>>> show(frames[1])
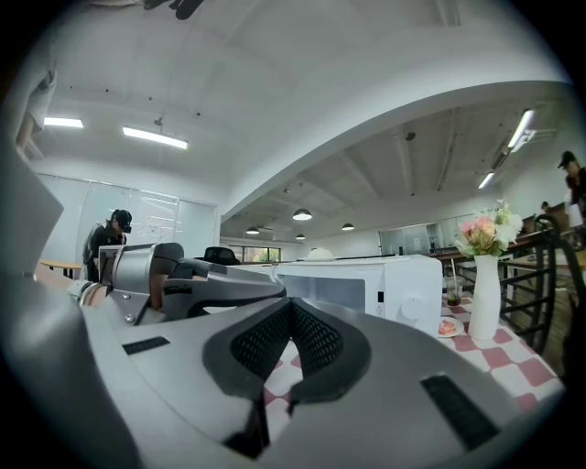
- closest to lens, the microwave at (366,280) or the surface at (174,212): microwave at (366,280)
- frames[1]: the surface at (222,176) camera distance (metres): 3.4
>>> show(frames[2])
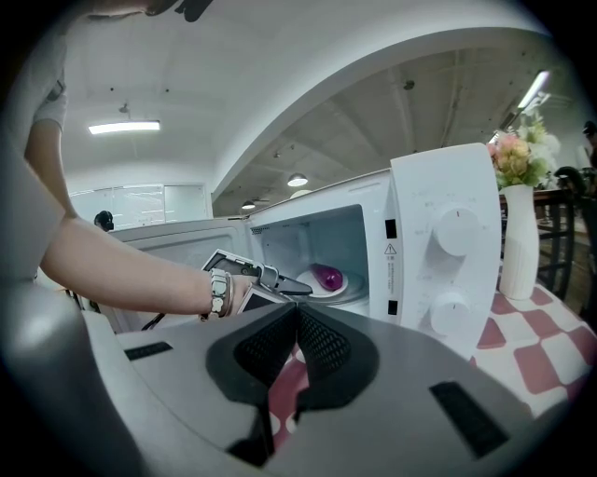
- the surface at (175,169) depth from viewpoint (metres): 2.4
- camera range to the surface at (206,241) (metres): 0.3
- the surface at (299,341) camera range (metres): 0.1
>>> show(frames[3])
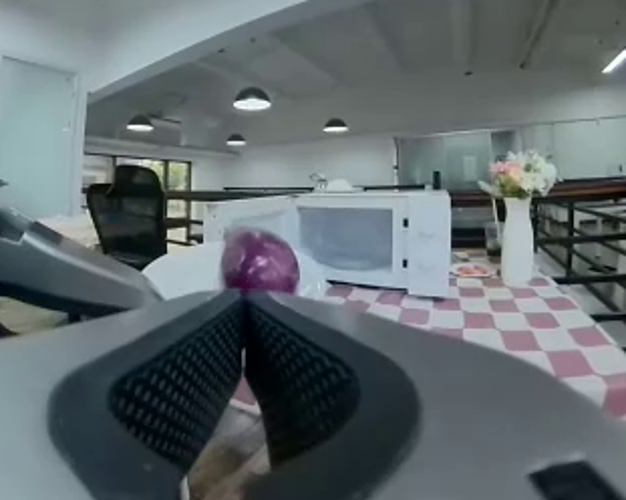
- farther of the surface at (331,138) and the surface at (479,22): surface at (331,138)
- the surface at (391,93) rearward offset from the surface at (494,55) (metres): 1.5
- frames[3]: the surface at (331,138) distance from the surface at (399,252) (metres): 5.6
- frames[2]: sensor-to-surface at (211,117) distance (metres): 2.1
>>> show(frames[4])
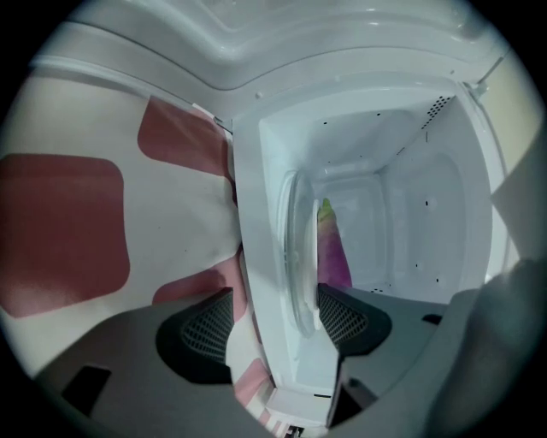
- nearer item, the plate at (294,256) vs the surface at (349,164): plate at (294,256)
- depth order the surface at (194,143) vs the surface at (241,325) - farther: surface at (241,325)
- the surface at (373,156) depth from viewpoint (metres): 0.2
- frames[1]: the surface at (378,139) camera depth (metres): 2.2
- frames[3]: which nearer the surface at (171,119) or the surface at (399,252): surface at (399,252)
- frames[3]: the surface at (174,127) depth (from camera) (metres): 5.2
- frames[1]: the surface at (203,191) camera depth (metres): 3.1
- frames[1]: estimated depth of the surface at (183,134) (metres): 2.2
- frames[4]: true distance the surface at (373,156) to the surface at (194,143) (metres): 0.3
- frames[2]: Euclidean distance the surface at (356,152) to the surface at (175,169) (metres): 4.7
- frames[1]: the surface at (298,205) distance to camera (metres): 4.9
